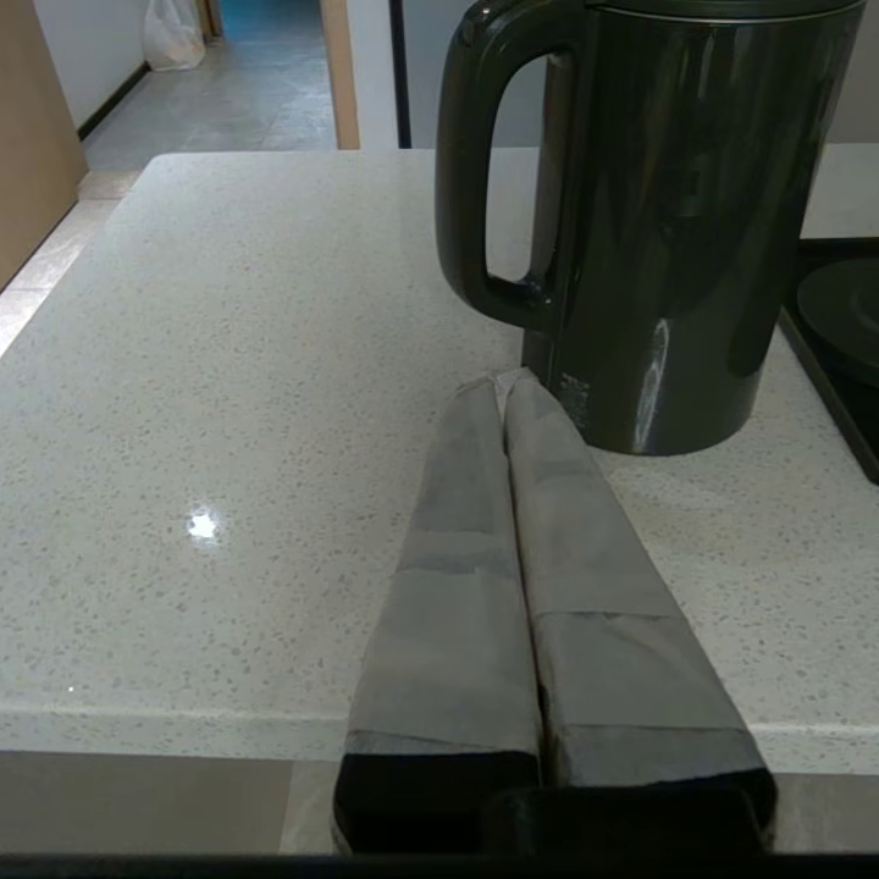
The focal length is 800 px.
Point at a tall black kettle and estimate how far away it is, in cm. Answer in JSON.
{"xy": [684, 220], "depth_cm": 35.9}
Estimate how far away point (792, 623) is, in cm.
36.7
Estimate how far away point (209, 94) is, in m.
4.04
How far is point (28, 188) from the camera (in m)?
2.75
